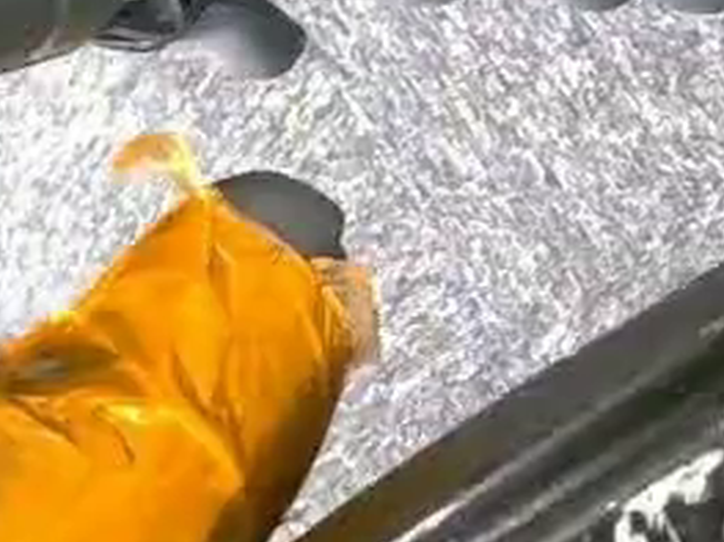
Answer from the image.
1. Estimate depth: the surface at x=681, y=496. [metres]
approximately 0.061 m
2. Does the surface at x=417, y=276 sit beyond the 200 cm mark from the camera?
no
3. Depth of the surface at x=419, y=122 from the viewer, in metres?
approximately 0.749 m
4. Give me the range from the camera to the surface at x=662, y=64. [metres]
approximately 0.635 m
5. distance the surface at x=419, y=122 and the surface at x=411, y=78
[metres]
approximately 0.028 m
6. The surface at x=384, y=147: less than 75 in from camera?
yes
